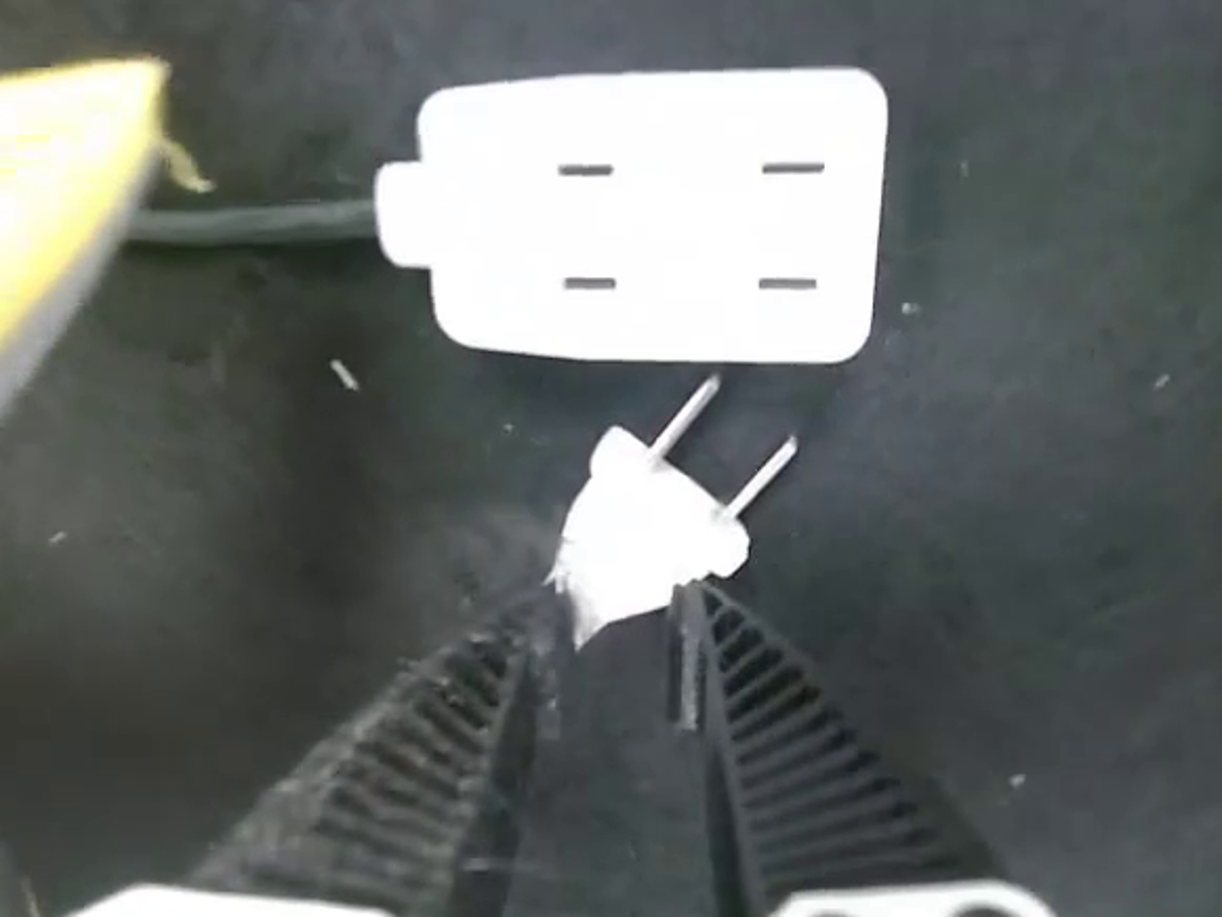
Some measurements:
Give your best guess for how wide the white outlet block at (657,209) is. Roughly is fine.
3 cm

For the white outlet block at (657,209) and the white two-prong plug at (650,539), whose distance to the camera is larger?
the white two-prong plug

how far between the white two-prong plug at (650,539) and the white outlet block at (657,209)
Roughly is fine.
5 cm

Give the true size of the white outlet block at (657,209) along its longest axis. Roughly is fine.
6 cm

